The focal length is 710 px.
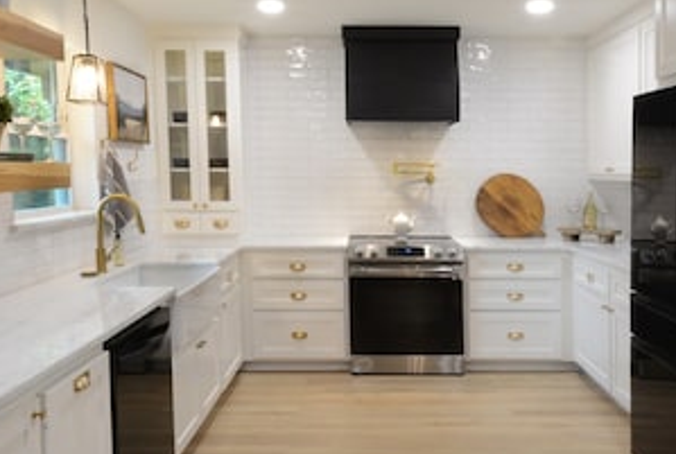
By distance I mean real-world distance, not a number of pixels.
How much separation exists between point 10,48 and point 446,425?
108 inches

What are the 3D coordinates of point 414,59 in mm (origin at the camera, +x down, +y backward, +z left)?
(-1147, -4913, -536)

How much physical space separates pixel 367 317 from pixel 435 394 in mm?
704

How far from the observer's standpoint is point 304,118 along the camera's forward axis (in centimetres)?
531

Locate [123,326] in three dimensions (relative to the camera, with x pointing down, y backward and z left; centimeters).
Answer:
(33, -234, 70)

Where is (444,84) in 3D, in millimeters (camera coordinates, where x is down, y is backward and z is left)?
(-980, -4921, -741)

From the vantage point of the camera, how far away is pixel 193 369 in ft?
11.1

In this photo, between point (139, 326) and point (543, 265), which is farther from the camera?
point (543, 265)

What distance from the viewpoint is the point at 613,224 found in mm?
5146

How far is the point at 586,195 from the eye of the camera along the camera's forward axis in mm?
5279

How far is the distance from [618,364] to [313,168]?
2.56 meters

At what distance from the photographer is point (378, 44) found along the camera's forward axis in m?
4.91

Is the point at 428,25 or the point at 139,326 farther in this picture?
the point at 428,25

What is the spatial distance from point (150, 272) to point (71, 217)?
54 centimetres

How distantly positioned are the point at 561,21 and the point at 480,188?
130 cm

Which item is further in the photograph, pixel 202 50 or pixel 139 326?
pixel 202 50

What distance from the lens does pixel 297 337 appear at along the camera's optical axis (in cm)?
488

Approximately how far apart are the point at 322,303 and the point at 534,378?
151 cm

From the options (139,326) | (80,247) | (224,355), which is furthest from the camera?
(224,355)

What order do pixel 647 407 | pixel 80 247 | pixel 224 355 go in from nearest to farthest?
pixel 647 407 < pixel 80 247 < pixel 224 355

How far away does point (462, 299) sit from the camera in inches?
186

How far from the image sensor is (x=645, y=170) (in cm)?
292

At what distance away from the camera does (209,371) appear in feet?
12.3
